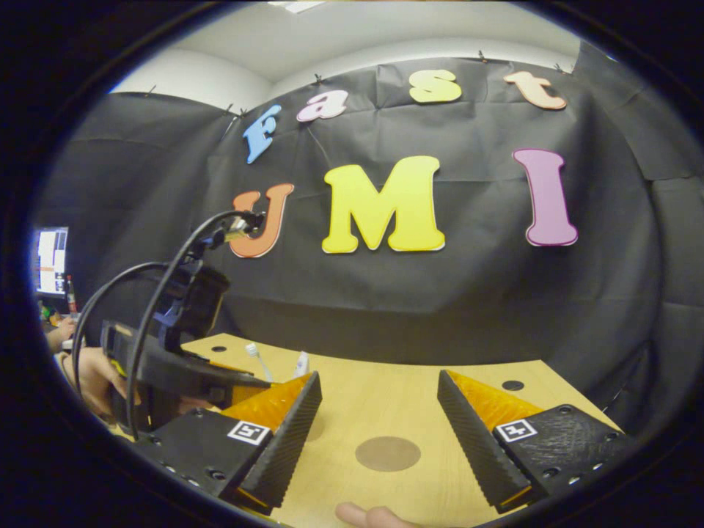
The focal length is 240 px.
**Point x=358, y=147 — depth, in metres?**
Roughly 0.677 m from the viewpoint.

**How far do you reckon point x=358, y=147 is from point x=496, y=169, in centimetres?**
Best guess: 43.3 cm.

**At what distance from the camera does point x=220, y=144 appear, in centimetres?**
I'd say 103.1 cm.

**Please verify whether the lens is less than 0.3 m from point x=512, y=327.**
no

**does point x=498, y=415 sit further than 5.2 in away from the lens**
no

